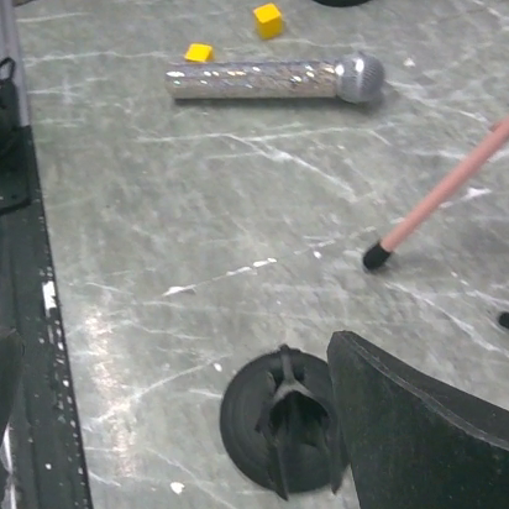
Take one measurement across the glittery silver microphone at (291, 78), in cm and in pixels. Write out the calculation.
Physical size ≈ 23.5 cm
Endpoints: (164, 78), (384, 78)
Apparent size = 384 − 164 = 220 px
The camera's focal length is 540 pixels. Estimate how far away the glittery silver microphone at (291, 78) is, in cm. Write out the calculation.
Depth = focal length × physical size / apparent size = 540 × 23.5 / 220 = 57.7 cm
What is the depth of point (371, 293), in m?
0.485
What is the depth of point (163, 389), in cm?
48.1
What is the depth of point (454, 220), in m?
0.501
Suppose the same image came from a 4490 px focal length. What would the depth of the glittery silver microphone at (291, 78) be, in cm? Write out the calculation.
Depth = focal length × physical size / apparent size = 4490 × 23.5 / 220 = 479.6 cm
